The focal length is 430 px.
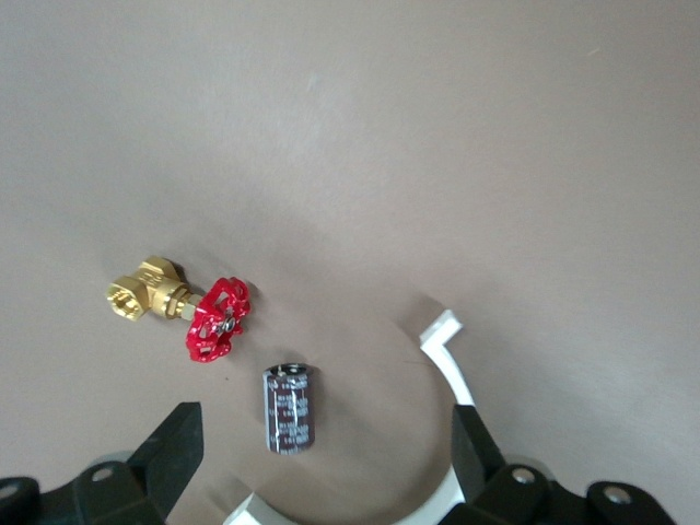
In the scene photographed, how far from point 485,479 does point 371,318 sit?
0.156m

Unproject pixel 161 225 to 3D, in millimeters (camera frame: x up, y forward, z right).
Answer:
(26, 269, -123)

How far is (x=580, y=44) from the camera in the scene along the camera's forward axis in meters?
0.245

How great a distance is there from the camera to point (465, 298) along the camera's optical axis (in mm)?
260

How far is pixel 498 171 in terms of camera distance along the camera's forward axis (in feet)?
0.830

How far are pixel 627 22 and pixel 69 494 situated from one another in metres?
0.331

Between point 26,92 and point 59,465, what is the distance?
0.247m

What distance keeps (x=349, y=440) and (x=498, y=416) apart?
95mm

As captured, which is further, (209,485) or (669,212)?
(209,485)

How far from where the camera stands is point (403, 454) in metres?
0.270

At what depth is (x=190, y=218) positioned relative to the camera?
0.879 ft

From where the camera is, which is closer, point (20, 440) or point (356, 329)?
point (356, 329)

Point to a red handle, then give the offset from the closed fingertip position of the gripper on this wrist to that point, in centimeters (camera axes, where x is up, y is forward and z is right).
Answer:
[205,338], offset (2.4, 6.2, -6.9)

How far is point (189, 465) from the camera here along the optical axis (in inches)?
5.51

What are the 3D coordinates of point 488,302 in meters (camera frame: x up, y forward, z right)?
(-0.022, 0.259, 0.083)

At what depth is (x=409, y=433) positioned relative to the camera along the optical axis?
0.269m

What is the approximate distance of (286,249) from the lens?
26.5cm
